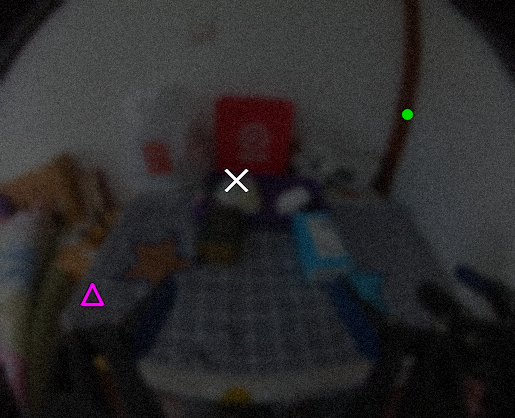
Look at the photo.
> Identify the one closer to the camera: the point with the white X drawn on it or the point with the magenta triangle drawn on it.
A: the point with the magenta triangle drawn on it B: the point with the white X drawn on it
A
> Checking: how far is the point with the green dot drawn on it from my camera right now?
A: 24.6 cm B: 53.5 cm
B
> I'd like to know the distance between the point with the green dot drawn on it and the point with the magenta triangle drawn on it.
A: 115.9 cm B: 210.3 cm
A
